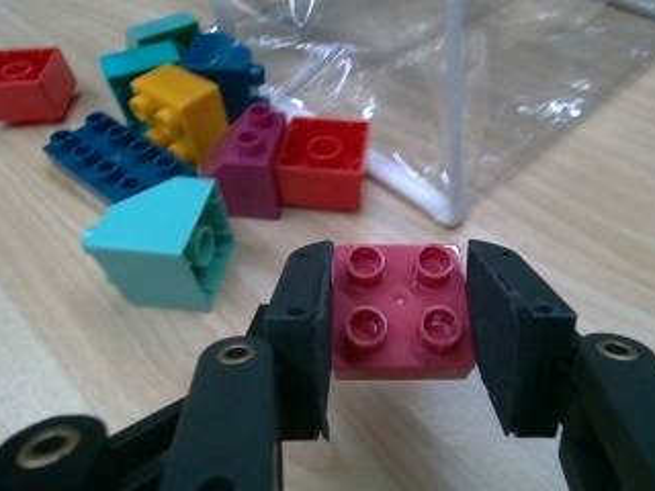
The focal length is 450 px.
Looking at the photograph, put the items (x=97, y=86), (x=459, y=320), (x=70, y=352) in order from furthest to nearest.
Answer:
(x=97, y=86) > (x=70, y=352) > (x=459, y=320)

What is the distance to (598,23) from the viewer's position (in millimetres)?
268

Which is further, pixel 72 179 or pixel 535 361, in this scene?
pixel 72 179

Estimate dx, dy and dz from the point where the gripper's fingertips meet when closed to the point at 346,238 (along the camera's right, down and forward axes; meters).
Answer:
(-0.010, -0.009, 0.058)

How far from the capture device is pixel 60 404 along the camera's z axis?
13.6cm

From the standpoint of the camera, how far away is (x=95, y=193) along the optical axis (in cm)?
18.5

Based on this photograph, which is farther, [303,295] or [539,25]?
[539,25]

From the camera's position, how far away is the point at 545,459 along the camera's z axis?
117 millimetres

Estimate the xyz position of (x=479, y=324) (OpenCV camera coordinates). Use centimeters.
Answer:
(3.1, 1.6, 8.8)

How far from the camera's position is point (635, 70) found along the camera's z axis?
23.5cm

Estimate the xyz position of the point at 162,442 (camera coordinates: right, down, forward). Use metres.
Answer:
(-0.023, 0.028, 0.064)

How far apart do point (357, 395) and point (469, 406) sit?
0.033m

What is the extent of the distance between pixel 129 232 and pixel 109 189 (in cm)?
5.5

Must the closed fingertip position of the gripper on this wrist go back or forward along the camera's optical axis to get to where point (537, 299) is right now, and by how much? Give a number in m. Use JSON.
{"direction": "back", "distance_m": 0.040}

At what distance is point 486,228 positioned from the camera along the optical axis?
0.170 m

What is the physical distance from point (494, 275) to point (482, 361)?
1.8 cm

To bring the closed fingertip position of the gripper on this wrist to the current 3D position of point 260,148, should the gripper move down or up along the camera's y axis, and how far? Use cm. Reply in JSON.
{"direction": "up", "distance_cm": 4.1}

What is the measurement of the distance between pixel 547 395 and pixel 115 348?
128 millimetres

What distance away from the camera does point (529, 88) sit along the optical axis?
0.227 meters

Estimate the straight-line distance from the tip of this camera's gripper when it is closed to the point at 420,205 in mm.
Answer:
72

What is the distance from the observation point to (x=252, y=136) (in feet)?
0.528

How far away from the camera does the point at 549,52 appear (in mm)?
250

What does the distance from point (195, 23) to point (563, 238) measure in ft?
0.643

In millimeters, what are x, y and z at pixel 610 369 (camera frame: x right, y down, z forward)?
(40, 17, 59)

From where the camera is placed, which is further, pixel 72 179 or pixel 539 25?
pixel 539 25

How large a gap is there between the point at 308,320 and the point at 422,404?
7.5 cm

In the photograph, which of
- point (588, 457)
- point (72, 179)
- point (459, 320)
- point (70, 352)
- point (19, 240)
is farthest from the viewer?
point (72, 179)
